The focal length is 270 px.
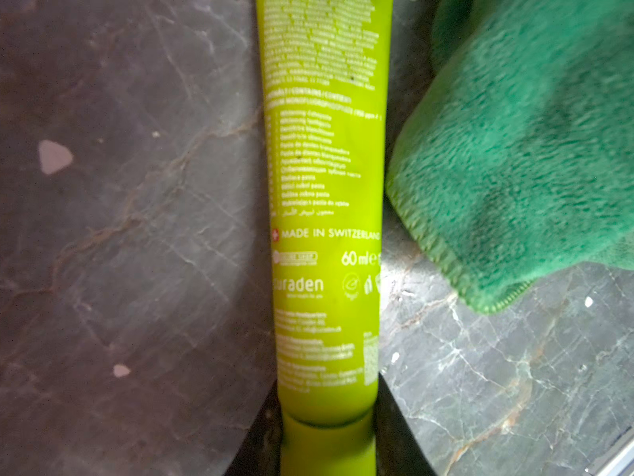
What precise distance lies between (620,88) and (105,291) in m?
0.15

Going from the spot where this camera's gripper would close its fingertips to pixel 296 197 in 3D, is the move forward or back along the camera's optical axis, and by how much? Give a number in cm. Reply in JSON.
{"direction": "back", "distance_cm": 1.9}

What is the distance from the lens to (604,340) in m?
0.13

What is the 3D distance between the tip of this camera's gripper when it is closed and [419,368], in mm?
40

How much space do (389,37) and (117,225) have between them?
10.2 centimetres

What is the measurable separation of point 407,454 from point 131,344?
0.09m

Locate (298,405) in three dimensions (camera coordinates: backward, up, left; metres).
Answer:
(-0.077, -0.045, 0.005)

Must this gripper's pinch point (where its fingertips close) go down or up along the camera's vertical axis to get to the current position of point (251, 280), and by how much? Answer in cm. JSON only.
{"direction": "up", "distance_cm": 3.6}

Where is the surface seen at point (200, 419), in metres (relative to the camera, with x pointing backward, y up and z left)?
(-0.094, -0.059, 0.040)

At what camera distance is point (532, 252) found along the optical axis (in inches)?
3.02

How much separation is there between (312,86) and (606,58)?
0.256ft

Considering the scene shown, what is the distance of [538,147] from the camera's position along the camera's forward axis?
0.07 metres

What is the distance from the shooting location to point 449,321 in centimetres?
10.9

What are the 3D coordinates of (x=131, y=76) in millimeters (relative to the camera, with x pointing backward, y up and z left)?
(-81, 45, 55)

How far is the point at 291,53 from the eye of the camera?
0.251 ft

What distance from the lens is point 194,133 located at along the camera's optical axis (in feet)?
0.28

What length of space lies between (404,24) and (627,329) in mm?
174

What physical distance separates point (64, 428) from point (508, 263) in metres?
0.14

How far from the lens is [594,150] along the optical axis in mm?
70

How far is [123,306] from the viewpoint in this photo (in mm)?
87

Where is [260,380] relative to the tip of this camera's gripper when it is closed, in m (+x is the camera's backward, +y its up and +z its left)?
(-0.001, 0.002, 0.025)

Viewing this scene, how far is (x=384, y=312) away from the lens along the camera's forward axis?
103 millimetres
